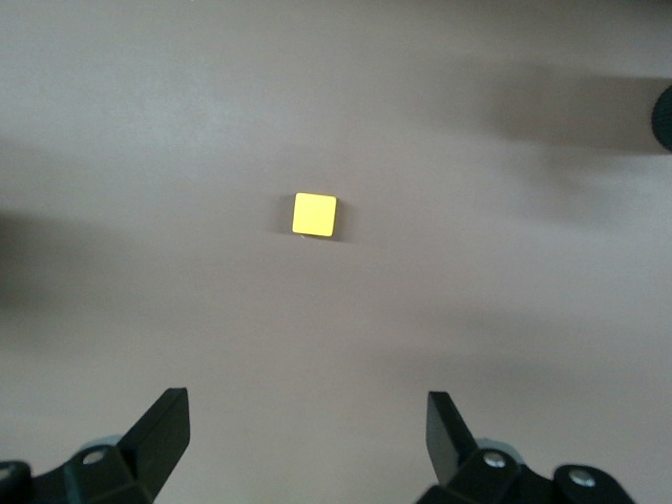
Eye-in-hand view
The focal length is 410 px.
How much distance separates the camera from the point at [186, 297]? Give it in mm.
Estimated at 575 mm.

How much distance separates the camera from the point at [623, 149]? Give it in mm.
Estimated at 535 mm.

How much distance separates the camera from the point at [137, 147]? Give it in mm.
Estimated at 546 mm.

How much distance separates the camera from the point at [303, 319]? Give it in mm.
Estimated at 576 mm.

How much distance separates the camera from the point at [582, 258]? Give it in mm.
Estimated at 557 mm.

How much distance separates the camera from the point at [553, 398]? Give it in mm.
Estimated at 585 mm.

